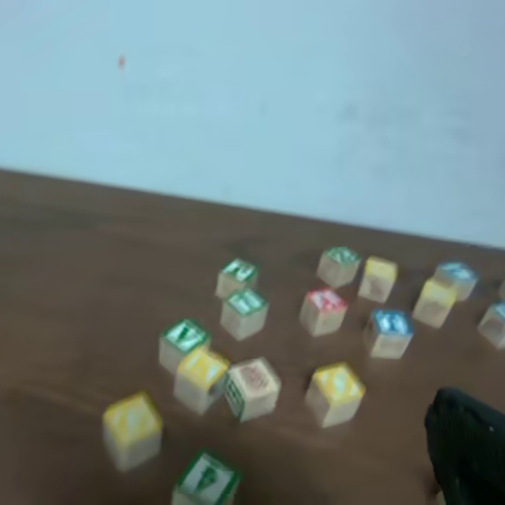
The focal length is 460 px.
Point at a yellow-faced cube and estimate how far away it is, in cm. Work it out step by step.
Position in the image: (133, 425)
Edge pixels: (117, 402), (146, 459)
Apparent size = √((146 − 117)² + (459 − 402)²) = 64 px
Real size ≈ 4.4 cm
Depth = focal length × real size / apparent size = 460 × 4.4 / 64 = 31.6 cm
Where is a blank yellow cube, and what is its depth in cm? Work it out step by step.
Position in the image: (379, 272)
Edge pixels: (373, 300), (383, 259)
Apparent size = √((383 − 373)² + (300 − 259)²) = 42 px
Real size ≈ 4.5 cm
Depth = focal length × real size / apparent size = 460 × 4.5 / 42 = 49.3 cm
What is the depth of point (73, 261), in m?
0.490
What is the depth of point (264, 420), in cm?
35.0
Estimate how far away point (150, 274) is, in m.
0.485
